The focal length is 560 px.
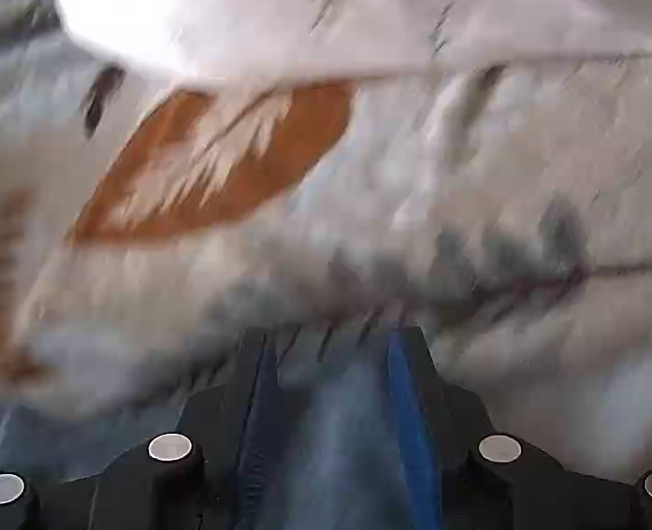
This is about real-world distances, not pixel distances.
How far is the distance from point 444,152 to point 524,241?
0.051 metres

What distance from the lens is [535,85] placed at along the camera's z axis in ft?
0.679

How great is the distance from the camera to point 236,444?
0.088 metres

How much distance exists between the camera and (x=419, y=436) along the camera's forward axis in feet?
0.301

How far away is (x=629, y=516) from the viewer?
6.8 centimetres

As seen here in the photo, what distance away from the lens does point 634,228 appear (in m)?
0.170

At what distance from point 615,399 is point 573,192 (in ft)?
0.250

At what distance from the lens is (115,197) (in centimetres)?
28.3

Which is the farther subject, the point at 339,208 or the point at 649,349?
the point at 339,208

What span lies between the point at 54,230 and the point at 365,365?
0.215m

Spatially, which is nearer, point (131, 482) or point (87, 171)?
point (131, 482)

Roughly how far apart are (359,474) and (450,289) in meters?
0.072

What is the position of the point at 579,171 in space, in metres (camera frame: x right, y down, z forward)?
(0.093, -0.033, 0.187)

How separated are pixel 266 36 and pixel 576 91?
134 mm

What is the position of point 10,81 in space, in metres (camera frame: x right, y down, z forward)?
(-0.246, -0.136, 0.363)

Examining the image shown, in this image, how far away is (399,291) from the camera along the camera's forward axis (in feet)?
0.653

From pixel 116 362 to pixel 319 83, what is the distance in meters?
0.162

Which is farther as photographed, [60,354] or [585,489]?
[60,354]

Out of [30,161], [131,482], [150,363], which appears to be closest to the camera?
[131,482]

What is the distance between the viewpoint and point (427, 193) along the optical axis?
0.692ft

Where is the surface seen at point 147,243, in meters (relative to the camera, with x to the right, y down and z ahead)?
(-0.087, -0.009, 0.263)

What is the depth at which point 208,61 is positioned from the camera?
0.249 metres

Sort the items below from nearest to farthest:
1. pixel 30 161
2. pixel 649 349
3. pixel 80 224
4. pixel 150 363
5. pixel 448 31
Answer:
1. pixel 649 349
2. pixel 448 31
3. pixel 150 363
4. pixel 80 224
5. pixel 30 161
